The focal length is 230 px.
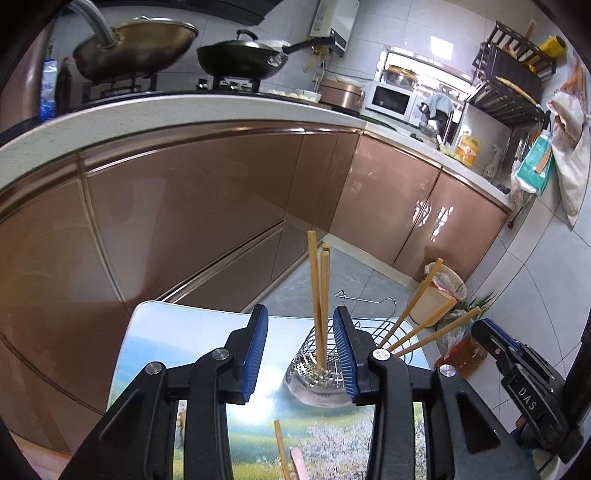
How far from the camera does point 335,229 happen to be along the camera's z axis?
1364 millimetres

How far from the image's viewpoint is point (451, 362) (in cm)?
76.3

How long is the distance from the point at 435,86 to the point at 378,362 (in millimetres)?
1900

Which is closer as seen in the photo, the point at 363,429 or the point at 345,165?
the point at 363,429

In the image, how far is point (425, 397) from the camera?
6.2cm

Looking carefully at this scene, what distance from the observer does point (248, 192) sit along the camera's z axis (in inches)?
20.33

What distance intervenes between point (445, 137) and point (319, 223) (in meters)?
1.023

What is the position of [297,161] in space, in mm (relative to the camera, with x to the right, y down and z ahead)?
(-6, -267, 637)

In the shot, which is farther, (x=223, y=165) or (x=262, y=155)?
(x=262, y=155)

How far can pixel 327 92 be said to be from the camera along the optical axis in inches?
47.06

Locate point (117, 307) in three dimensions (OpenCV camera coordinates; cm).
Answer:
(-33.0, 10.0, 30.4)

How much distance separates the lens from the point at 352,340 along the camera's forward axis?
9.1 centimetres

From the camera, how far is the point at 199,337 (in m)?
0.338

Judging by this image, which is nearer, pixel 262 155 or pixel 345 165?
pixel 262 155

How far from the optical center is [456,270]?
1.050 m

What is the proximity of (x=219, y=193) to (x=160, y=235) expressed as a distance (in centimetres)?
14.9

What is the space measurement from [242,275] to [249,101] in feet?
1.624
